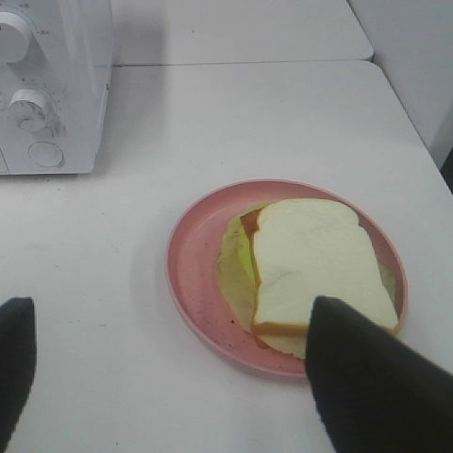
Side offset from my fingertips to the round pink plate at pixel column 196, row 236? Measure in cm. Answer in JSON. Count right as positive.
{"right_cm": 3.1}

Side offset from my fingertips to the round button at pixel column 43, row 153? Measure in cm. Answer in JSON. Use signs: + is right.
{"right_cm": -12.9}

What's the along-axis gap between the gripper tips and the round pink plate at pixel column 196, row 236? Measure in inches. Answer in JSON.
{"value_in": 12.9}

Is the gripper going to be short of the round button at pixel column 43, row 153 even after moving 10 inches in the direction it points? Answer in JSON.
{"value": true}

